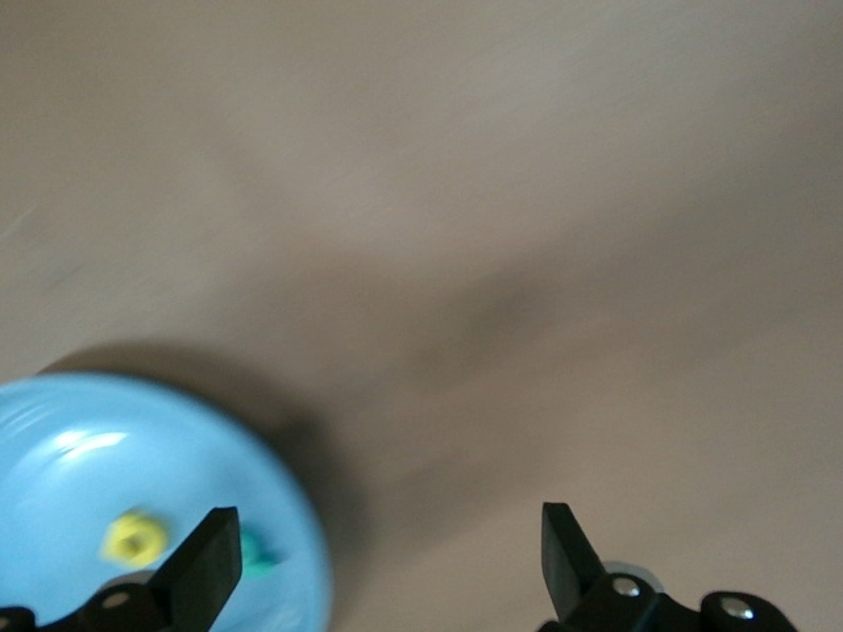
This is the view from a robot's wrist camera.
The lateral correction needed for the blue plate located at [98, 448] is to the left.
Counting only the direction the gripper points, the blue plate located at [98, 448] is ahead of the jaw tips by 7.1cm.
